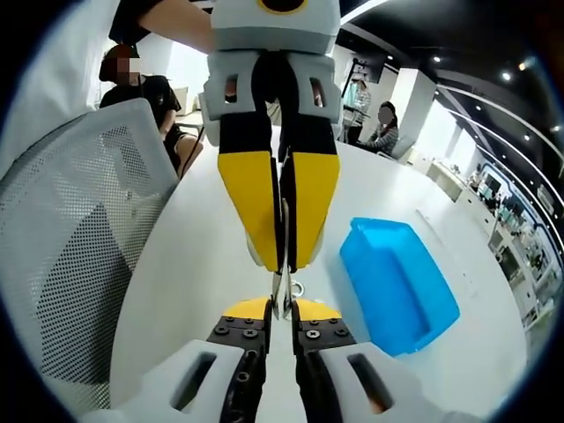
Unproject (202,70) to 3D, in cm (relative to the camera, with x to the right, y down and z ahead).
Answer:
(-174.6, -310.8, 280.6)

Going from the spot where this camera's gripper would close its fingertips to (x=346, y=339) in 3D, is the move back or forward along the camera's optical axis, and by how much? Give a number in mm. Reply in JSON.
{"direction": "back", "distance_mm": 63}

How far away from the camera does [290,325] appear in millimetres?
150

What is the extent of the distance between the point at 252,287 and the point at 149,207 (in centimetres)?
18.5

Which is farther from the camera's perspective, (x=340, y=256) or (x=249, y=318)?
(x=340, y=256)

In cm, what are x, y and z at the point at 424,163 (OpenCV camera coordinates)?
(224.0, -83.3, 226.1)

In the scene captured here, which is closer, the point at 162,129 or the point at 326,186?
the point at 326,186

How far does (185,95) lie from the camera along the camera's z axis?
8.997 ft

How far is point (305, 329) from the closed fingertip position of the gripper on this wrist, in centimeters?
5.2

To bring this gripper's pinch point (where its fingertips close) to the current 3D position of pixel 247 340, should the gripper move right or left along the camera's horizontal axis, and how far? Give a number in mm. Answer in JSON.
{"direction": "left", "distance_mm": 19}

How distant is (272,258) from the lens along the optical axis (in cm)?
6.7

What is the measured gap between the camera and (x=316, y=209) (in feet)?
0.236

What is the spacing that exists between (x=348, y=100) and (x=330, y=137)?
6.417 ft

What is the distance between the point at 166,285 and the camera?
0.144 m

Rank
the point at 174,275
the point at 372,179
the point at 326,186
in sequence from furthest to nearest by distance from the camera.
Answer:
the point at 372,179 → the point at 174,275 → the point at 326,186

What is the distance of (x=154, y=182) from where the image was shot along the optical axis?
9.06 inches

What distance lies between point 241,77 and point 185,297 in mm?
177

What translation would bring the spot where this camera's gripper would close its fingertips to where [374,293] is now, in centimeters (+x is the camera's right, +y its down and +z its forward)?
(8.9, 1.7, 3.6)

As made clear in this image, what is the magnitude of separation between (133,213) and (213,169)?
17.4 centimetres

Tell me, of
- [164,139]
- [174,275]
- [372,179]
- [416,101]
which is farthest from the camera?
[416,101]

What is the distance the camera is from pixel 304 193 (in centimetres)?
7.2

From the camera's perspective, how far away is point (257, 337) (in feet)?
0.218

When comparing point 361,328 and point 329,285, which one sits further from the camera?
point 329,285

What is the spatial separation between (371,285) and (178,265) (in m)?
0.201

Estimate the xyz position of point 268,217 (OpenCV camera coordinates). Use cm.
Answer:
(-0.6, 0.1, 6.7)

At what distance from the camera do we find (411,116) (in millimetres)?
2798

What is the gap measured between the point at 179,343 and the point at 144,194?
8.01 inches
